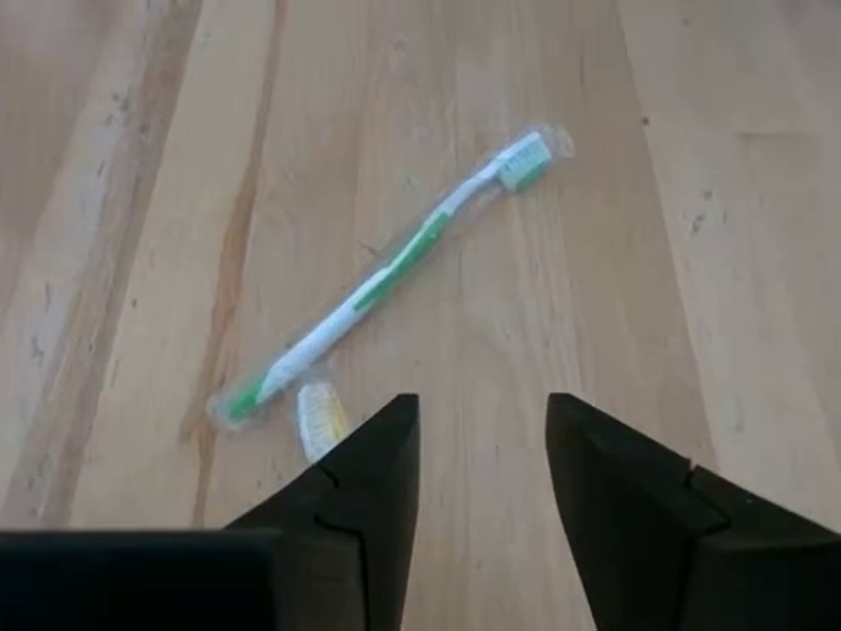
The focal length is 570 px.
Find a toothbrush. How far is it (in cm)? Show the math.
Position in the image: (515, 167)
Edge pixels: (216, 416), (548, 141)
Size in pixels = √((548 - 216)² + (416 - 141)²) = 431 px
Actual size ≈ 18.7 cm
Distance from the camera = focal length · actual size / size in pixels = 570 · 18.7 / 431 = 24.7 cm
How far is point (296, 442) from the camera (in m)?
0.208
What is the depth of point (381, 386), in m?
0.218
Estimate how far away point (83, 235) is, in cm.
24.5
